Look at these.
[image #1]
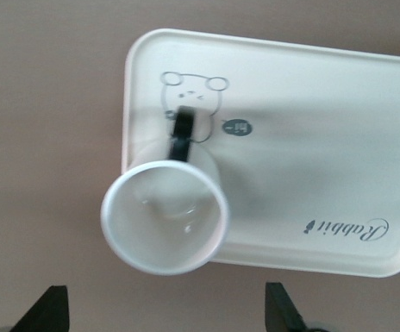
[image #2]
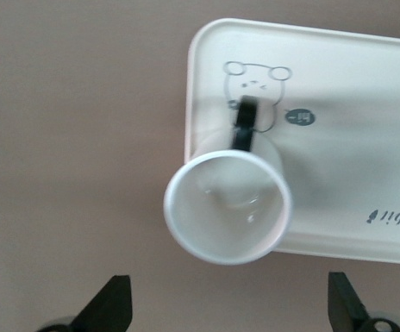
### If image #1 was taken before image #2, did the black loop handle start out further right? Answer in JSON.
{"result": "no"}

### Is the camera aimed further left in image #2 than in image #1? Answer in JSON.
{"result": "yes"}

